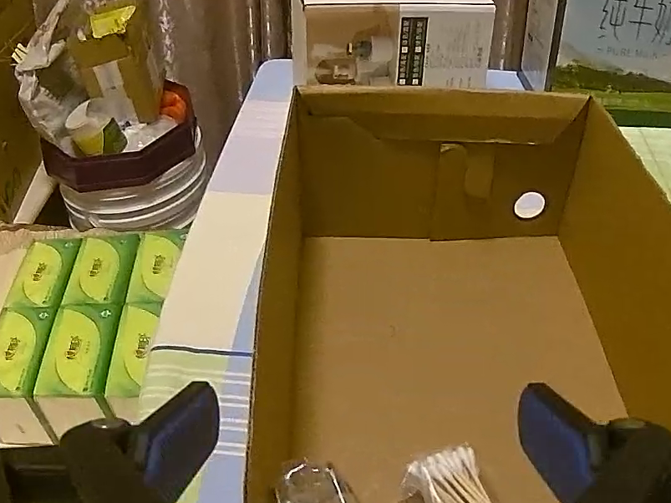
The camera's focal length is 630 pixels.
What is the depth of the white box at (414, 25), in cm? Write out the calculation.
Actual size ≈ 19.0 cm
Opposite edges: (292, 26), (493, 25)
Apparent size = √((493 − 292)² + (26 − 25)²) = 201 px
Depth = focal length × actual size / apparent size = 630 × 19.0 / 201 = 59.6 cm
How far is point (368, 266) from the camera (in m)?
0.463
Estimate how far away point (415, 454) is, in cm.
34.1
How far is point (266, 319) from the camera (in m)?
0.260
